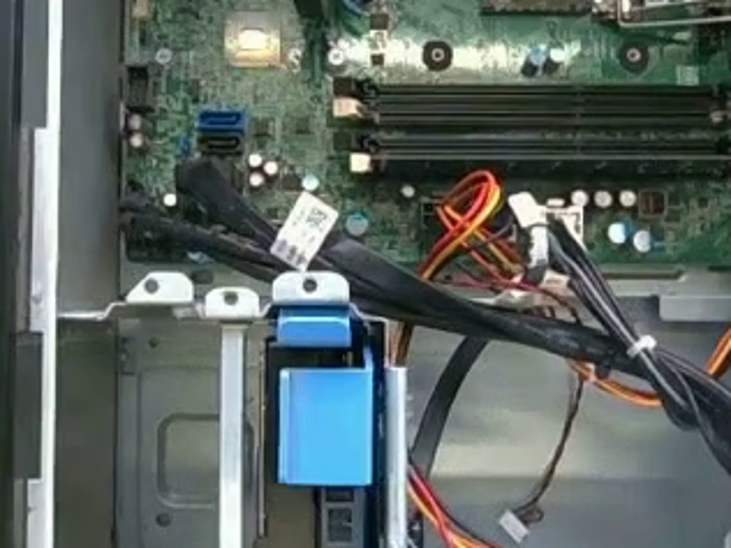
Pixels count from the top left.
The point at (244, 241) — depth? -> 29.1 cm
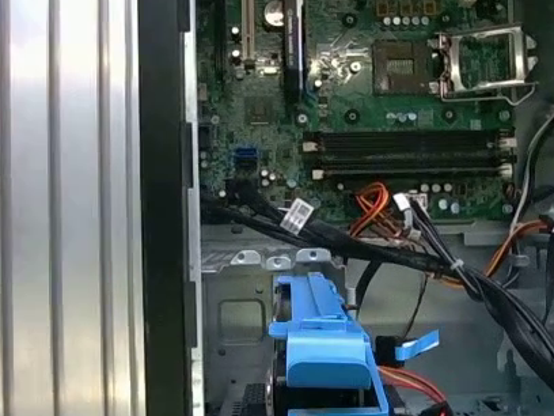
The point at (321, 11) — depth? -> 41.6 cm
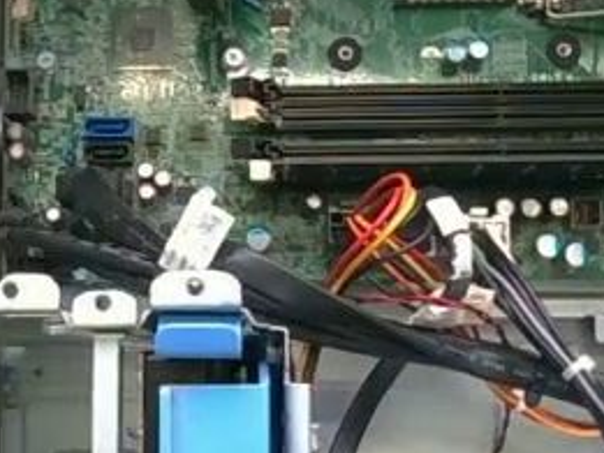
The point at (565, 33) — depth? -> 33.6 cm
